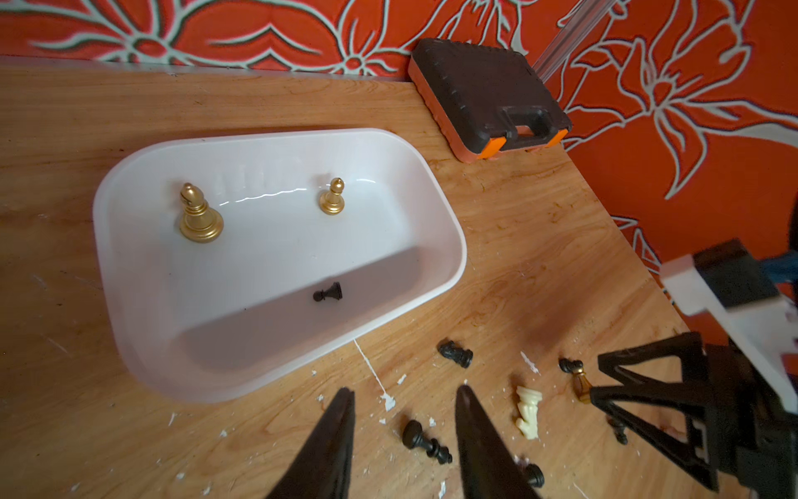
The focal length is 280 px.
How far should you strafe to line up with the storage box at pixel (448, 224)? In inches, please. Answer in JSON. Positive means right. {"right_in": 1.7}
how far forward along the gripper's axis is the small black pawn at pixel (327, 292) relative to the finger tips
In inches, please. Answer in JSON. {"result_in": 5.5}
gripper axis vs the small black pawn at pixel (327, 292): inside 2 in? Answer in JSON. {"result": false}
